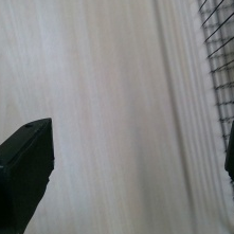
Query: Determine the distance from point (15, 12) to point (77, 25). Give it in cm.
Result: The distance is about 5.7 centimetres.
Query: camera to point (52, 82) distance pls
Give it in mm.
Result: I'd estimate 198 millimetres.
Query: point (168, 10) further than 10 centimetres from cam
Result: yes
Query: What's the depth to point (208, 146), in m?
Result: That's 0.193 metres.
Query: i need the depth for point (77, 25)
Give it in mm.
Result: It's 197 millimetres away.
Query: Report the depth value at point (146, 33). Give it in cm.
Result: The depth is 19.5 centimetres.
